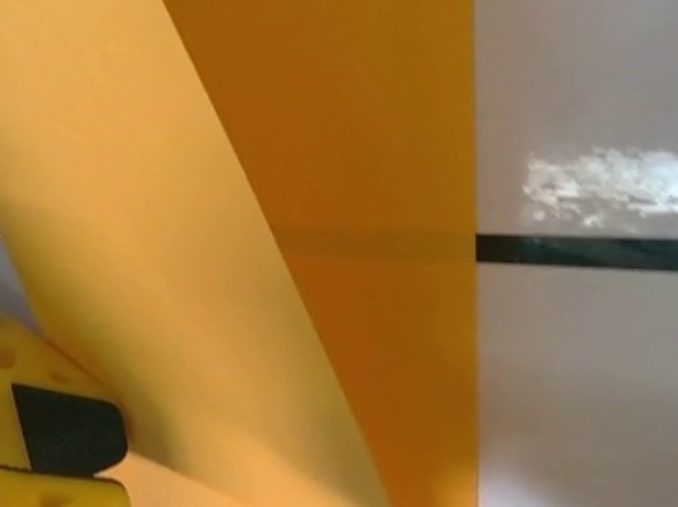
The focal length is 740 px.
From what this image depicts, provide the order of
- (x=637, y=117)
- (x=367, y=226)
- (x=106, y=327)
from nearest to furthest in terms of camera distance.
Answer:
(x=637, y=117) → (x=367, y=226) → (x=106, y=327)

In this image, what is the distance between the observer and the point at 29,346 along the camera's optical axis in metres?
0.146

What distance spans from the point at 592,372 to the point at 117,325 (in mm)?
85

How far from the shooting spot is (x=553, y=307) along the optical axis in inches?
3.92

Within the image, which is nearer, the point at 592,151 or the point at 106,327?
the point at 592,151

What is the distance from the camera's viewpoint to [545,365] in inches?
3.98

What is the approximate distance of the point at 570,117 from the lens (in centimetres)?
9.6

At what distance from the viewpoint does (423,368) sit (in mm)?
110

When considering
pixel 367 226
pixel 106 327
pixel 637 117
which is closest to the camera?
pixel 637 117

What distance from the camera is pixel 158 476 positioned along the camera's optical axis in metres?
0.145

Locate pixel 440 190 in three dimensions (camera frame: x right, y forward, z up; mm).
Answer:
(14, 106, 9)

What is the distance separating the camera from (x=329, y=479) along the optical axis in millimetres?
117

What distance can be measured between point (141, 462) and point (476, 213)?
88mm

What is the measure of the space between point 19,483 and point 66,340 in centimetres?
4.0

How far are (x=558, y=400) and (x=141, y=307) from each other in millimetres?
76

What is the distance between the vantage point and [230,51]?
12.1 centimetres

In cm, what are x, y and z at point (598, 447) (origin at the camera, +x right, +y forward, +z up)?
(3.4, 9.9, -2.5)

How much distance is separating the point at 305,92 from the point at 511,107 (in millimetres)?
32

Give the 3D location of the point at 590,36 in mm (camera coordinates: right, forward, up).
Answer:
(29, 93, 25)

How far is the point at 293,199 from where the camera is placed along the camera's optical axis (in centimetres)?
11.8

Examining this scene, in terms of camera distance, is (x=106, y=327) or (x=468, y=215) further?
(x=106, y=327)
